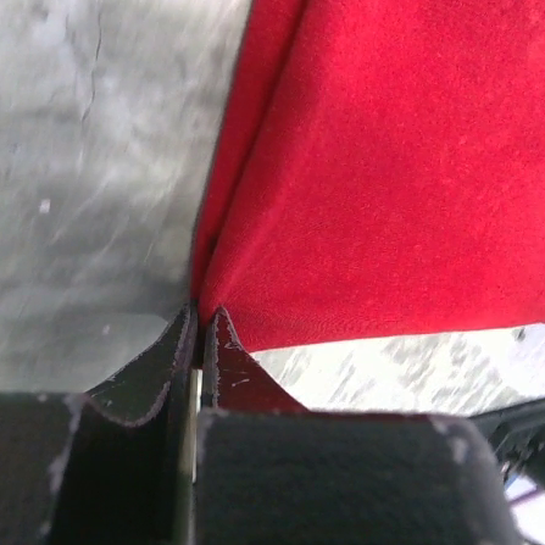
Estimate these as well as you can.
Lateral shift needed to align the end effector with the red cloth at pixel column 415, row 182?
My estimate is 0.076 m right.
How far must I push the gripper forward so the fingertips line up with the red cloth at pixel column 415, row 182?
0.054 m ahead.
